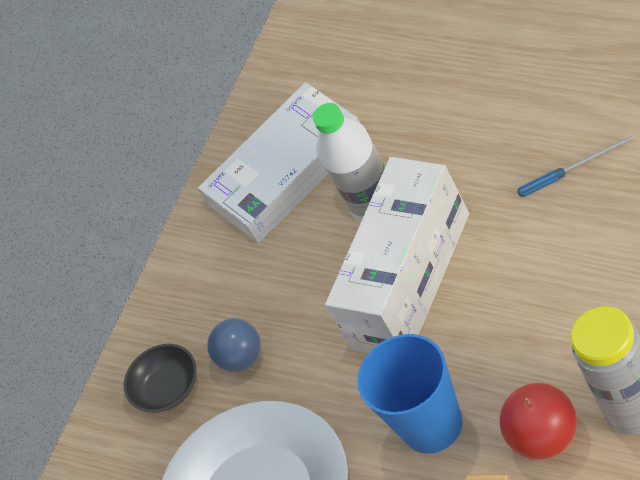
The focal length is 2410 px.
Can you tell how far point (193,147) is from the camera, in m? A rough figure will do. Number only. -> 3.8
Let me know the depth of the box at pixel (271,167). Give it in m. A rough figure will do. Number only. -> 2.6
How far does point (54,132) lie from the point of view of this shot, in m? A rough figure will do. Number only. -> 4.0
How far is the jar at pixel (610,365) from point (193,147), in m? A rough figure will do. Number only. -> 1.7
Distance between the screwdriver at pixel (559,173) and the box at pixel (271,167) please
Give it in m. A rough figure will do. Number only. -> 0.3
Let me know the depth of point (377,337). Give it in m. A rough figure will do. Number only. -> 2.5
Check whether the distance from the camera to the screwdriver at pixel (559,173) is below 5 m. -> yep
